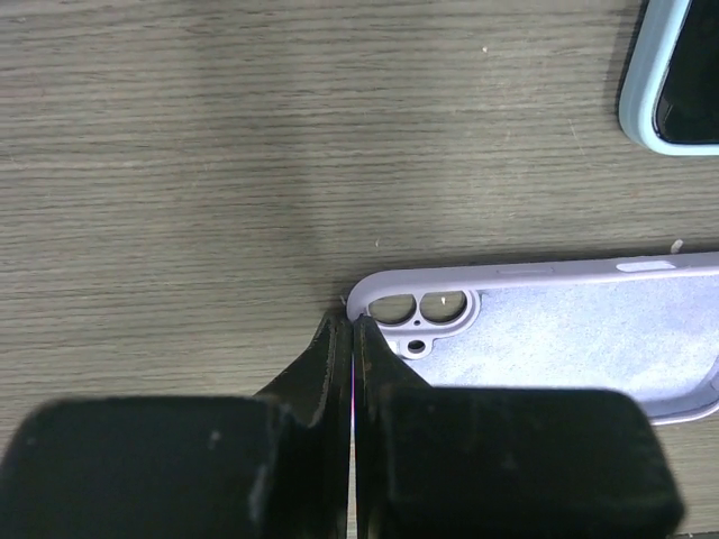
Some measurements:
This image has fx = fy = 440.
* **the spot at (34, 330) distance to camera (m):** 0.147
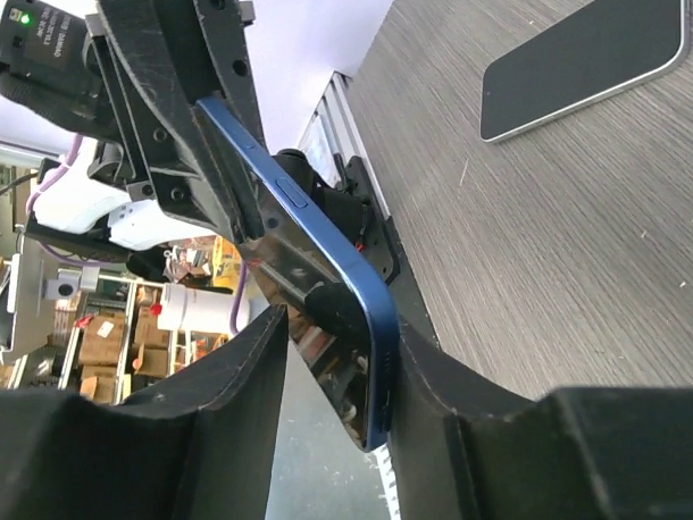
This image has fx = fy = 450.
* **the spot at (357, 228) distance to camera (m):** 0.496
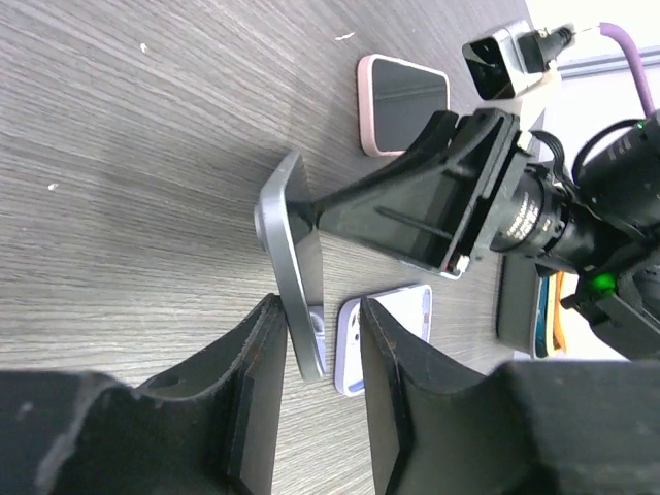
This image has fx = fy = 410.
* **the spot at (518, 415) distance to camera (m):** 0.032
